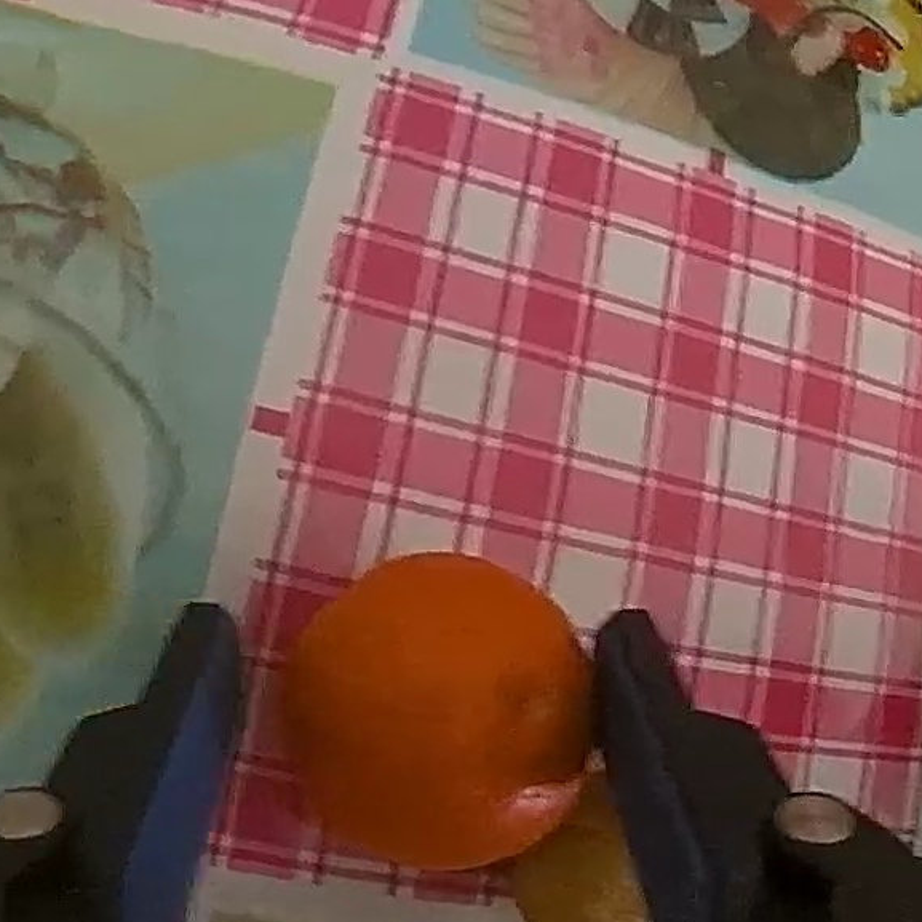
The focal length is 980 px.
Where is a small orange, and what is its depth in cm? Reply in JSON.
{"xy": [437, 692], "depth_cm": 10.4}
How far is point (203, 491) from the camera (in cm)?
13.3
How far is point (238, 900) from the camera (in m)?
0.12
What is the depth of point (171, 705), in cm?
9.5
